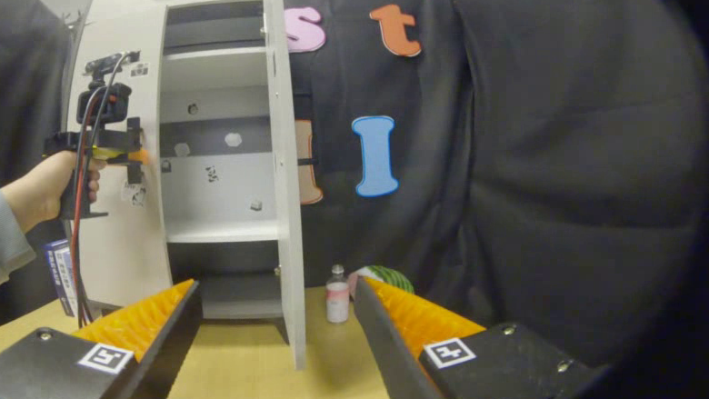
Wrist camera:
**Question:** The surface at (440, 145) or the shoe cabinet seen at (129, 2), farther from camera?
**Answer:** surface at (440, 145)

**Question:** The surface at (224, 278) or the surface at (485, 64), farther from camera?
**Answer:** surface at (485, 64)

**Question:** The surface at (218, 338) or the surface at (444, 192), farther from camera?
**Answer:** surface at (444, 192)

